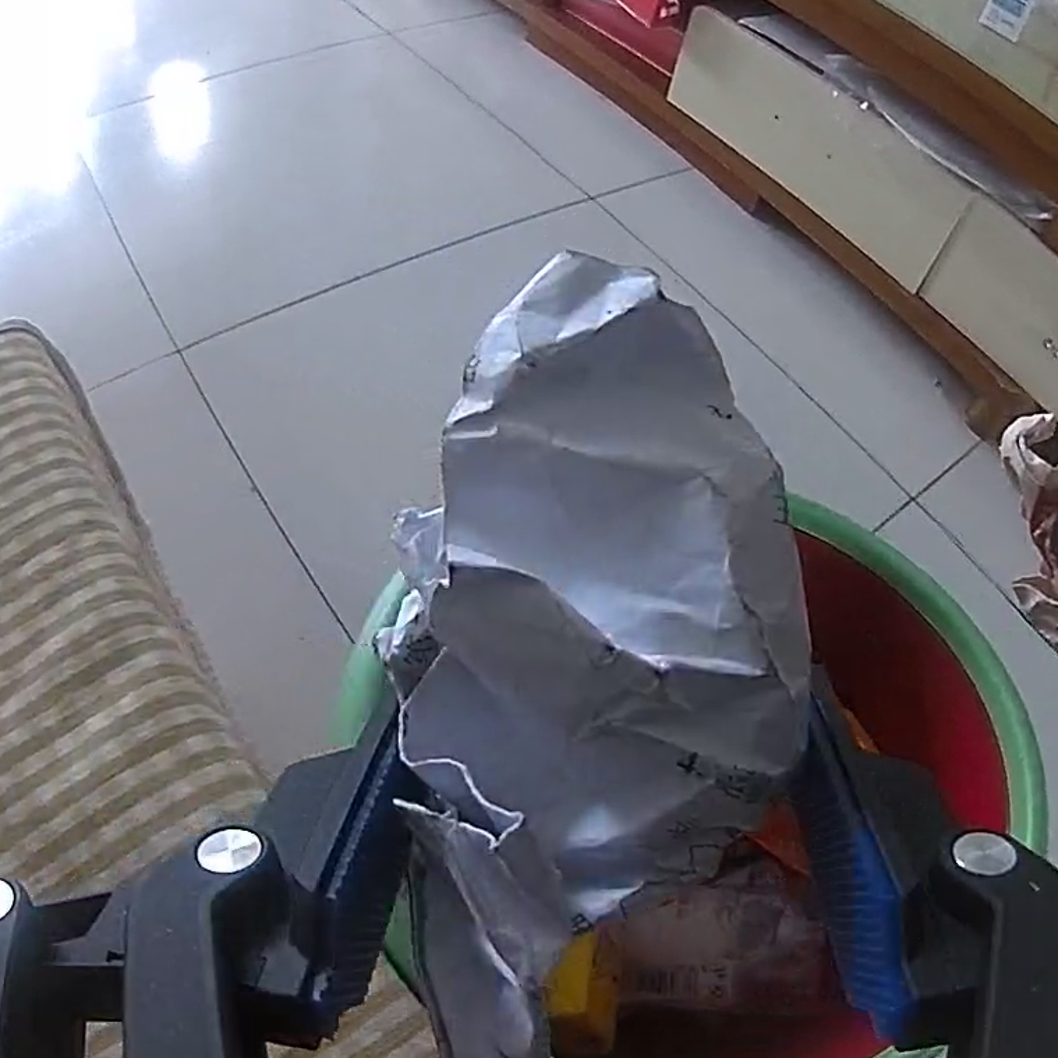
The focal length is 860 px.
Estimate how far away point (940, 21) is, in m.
0.852
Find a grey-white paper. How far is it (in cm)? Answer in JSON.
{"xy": [595, 650], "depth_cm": 8.9}
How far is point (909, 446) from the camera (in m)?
0.993
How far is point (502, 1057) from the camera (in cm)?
8.1
